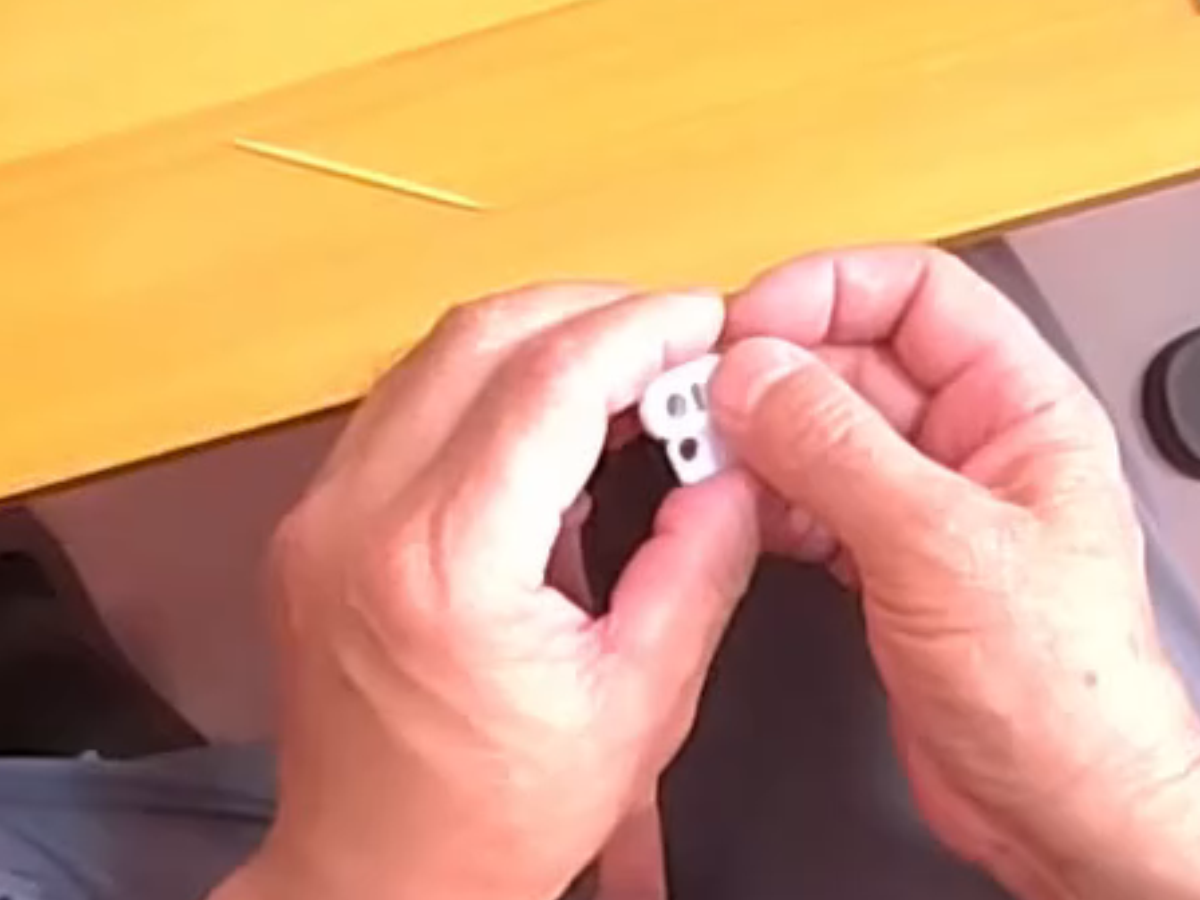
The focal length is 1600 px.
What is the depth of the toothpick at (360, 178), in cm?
37.1
